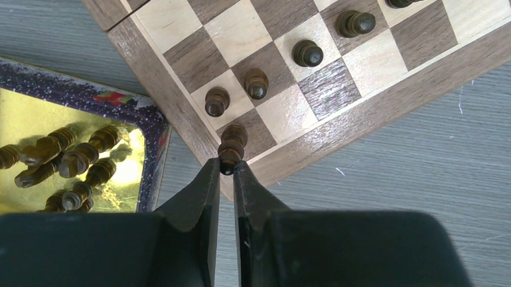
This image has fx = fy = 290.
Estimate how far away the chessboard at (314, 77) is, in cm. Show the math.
True span ≈ 21.0 cm
Edges: (137, 77), (476, 77)
Span in pixels = 476 - 137 = 339 px
Distance from the camera = focal length * true span / span in pixels = 290 * 21.0 / 339 = 18.0 cm
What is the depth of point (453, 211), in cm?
23.2
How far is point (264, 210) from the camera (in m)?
0.080
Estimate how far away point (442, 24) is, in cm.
16.5
